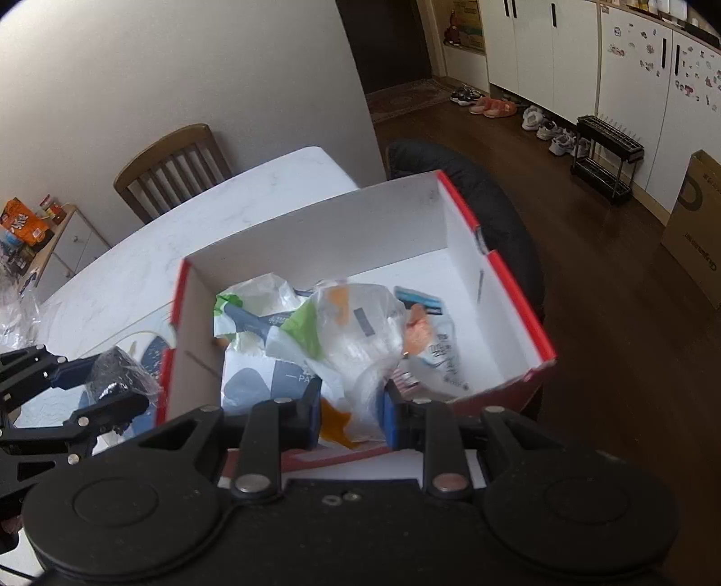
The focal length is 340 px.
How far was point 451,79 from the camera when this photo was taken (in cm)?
234.6

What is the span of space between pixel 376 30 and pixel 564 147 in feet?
5.948

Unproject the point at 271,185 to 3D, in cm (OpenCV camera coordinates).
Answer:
(-15.0, -22.1, 56.6)

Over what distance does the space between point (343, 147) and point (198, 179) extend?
0.615 meters

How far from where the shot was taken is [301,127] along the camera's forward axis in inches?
46.63

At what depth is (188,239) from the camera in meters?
0.546

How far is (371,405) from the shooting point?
12.5 centimetres

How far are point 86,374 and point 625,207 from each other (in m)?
1.952

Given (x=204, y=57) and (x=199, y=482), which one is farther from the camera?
(x=204, y=57)

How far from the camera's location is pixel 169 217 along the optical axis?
0.625 metres

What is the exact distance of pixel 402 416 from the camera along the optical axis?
0.097 meters

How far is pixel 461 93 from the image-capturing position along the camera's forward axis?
83.78 inches

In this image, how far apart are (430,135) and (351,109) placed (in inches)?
38.54

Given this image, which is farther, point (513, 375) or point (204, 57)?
point (204, 57)

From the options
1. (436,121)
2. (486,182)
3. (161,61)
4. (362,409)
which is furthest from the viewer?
(436,121)

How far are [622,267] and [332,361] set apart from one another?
1.476m

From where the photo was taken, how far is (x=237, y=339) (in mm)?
156

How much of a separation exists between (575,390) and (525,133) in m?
1.694

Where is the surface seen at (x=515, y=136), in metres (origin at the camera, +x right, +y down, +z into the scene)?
(1.028, -1.093, 1.758)

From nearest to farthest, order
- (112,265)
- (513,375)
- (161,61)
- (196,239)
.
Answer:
(513,375)
(196,239)
(112,265)
(161,61)

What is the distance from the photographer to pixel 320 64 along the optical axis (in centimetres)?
100.7

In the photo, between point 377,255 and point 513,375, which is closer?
point 513,375

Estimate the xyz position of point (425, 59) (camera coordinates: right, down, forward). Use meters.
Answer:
(0.645, -2.250, 2.378)
